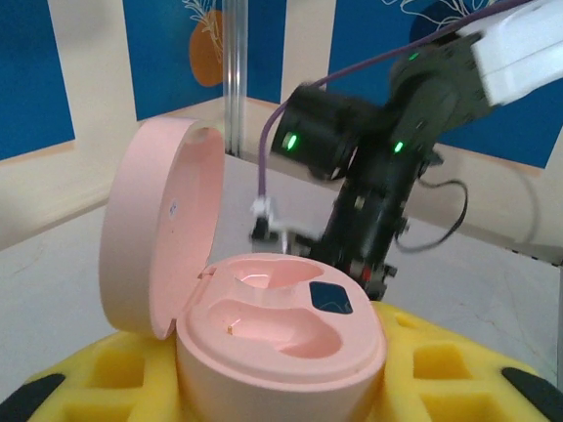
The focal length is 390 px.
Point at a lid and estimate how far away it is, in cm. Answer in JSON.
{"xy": [144, 279], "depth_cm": 5.6}
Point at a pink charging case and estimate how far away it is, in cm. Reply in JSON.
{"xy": [274, 321], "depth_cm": 7.3}
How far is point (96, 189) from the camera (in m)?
0.70
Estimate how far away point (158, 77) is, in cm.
74.3
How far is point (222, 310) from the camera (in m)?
0.07
